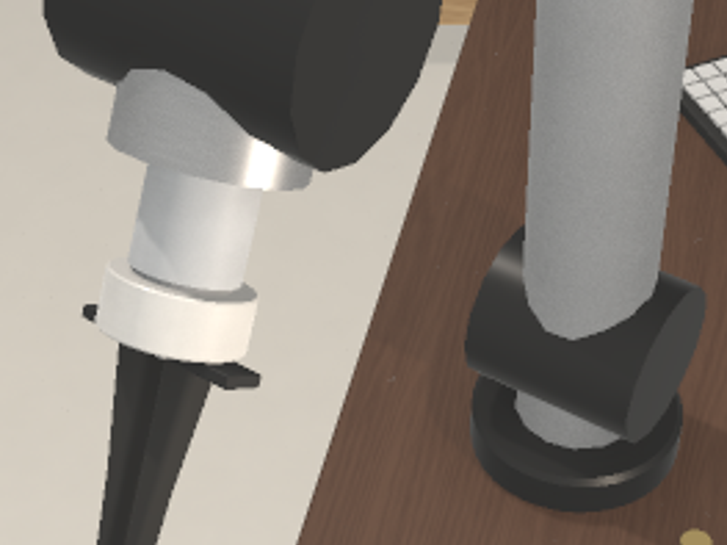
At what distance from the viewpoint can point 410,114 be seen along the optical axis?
9.785ft

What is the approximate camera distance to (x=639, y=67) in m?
1.020

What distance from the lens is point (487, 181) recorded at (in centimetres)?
149.6

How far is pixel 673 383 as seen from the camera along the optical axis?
1234 millimetres

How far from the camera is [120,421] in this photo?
0.779 m

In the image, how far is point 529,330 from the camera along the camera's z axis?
3.892ft

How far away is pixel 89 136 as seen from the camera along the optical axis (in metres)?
2.955
